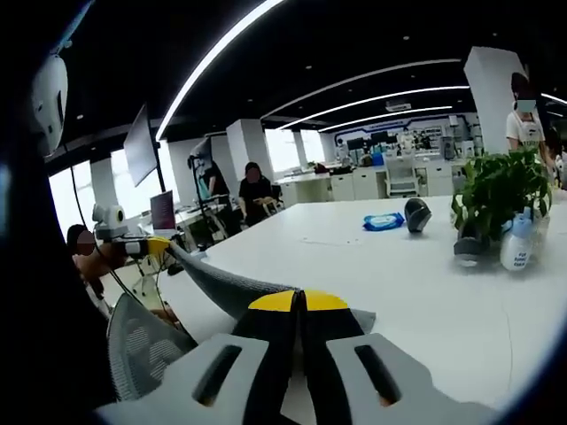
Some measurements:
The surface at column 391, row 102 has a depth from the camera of 16.8 ft.
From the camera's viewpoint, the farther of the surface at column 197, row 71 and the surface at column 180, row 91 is the surface at column 180, row 91.
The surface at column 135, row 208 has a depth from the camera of 10.4 ft.
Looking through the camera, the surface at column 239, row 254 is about 2.6 ft away.
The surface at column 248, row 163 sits 7.8 ft from the camera.
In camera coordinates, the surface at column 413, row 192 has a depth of 7.7 ft.
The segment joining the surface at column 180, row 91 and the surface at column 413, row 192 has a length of 12.3 ft.
